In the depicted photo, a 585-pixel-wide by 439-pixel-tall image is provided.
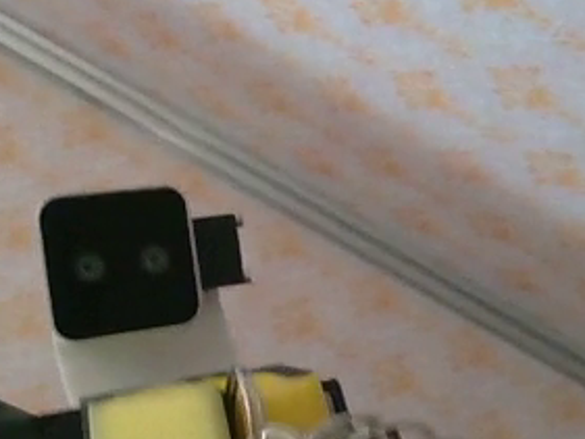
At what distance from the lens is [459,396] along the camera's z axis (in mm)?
873

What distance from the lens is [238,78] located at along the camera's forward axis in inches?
30.81

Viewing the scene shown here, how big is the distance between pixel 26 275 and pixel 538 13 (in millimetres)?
587

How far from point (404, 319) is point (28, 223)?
0.413 metres

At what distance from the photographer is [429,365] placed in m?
0.881

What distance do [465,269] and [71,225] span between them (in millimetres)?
689

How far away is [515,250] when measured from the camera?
779 mm

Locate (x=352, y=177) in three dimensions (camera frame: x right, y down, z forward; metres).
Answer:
(0.063, -0.041, 0.828)

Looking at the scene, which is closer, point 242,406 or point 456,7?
point 242,406

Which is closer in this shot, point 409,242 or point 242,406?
point 242,406

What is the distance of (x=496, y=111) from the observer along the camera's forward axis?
612 mm

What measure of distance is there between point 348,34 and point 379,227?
305mm

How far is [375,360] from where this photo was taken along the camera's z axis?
875mm

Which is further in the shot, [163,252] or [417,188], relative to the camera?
[417,188]

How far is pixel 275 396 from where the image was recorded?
0.519 ft

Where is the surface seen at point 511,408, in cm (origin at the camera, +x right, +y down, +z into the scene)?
(24.3, 21.1, 87.5)

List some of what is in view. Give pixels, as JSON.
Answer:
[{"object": "keyring", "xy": [250, 425]}]

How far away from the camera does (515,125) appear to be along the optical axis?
2.019 feet
